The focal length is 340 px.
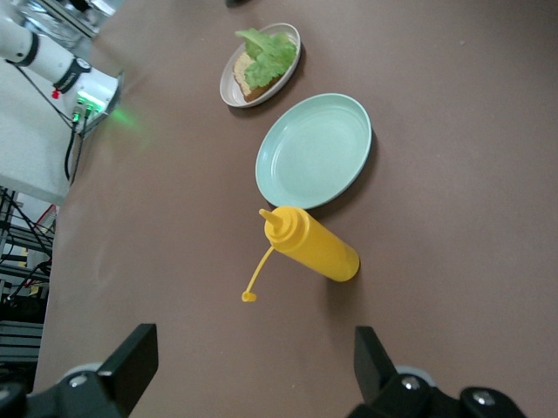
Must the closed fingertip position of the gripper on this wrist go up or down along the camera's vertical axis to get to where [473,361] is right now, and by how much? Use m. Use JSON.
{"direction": "down", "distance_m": 0.085}

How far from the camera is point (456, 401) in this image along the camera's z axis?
0.332 ft

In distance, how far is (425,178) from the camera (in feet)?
1.36

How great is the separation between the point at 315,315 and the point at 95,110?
1056 millimetres

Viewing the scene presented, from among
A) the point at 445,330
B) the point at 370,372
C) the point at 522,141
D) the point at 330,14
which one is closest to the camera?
the point at 370,372

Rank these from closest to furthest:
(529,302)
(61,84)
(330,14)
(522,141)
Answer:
(529,302) → (522,141) → (330,14) → (61,84)

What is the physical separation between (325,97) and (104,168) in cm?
71.5

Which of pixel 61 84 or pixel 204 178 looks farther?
pixel 61 84

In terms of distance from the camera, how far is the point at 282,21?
728 mm

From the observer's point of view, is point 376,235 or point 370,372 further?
point 376,235

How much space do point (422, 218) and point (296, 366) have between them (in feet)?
0.78

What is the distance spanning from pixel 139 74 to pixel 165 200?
584 mm

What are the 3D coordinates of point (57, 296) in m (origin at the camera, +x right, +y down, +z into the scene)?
(-0.555, 0.214, 0.831)

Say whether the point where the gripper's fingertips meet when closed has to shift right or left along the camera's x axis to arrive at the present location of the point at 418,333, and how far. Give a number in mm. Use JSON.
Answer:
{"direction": "right", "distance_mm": 155}

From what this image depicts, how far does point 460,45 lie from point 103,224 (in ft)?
2.72

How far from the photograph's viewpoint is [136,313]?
63.3 centimetres

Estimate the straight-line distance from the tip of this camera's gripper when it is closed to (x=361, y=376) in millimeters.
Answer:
52

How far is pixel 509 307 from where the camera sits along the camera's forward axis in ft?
1.04

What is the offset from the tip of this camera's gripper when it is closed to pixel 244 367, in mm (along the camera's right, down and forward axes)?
(-39, 155, 294)

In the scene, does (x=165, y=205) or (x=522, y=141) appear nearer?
(x=522, y=141)

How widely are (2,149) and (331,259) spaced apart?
3.973 ft

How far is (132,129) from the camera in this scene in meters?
0.94

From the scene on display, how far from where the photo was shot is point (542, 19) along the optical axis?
1.338 ft

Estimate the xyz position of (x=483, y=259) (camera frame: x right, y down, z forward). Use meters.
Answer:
(0.209, 0.051, 0.346)

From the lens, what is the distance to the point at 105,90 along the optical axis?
3.630 feet

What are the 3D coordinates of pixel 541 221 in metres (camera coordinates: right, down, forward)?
(0.258, 0.011, 0.330)

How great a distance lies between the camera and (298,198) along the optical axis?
0.50 meters
